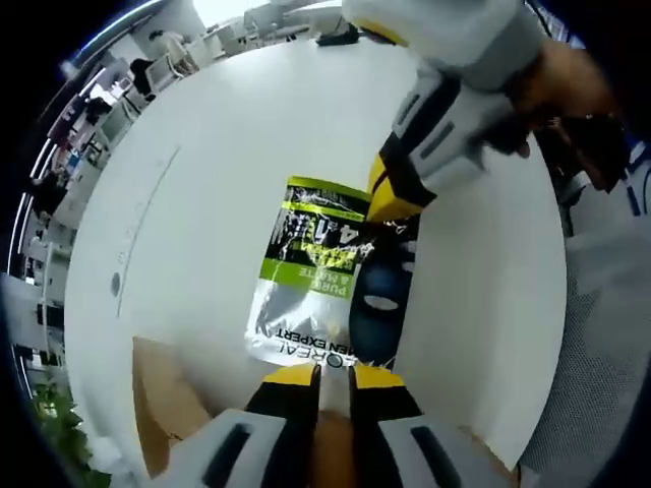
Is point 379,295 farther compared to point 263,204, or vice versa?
point 263,204

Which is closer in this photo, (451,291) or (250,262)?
(451,291)

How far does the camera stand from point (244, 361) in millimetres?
158

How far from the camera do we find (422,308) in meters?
0.152

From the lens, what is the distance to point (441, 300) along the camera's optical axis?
15.1 cm

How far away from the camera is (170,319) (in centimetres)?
17.5

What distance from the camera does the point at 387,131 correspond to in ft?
0.638

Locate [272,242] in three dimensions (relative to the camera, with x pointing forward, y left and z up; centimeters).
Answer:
(17.5, 5.4, 1.9)

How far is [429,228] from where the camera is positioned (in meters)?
0.165

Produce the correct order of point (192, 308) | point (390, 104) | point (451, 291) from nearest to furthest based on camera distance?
point (451, 291)
point (192, 308)
point (390, 104)

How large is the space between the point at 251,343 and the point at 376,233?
0.136 m

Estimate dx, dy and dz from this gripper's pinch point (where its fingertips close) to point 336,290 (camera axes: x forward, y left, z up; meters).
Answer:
(0.037, -0.003, 0.032)

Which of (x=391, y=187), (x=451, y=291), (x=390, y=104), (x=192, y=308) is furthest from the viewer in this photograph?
(x=390, y=104)

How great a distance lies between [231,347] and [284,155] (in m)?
0.195

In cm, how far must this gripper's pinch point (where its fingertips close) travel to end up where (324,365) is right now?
3.6

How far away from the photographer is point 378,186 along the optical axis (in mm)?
137

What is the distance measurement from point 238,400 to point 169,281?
14.7cm

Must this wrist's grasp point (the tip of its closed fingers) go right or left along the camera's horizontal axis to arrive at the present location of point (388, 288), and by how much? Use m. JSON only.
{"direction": "right", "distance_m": 0.042}

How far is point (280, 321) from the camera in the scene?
0.525ft

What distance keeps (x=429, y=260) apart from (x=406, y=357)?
0.077 m

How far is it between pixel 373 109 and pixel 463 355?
0.275 metres

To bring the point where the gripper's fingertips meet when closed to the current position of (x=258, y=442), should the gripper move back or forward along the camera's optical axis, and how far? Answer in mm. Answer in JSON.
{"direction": "back", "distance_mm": 82}

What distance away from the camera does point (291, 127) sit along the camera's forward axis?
0.212m

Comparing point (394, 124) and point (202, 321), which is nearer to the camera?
point (394, 124)

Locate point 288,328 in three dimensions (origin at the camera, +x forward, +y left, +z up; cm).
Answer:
(15.8, 3.7, -4.9)

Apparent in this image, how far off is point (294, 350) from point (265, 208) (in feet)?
0.416

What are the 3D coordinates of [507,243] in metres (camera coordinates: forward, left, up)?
(0.154, -0.161, 0.021)
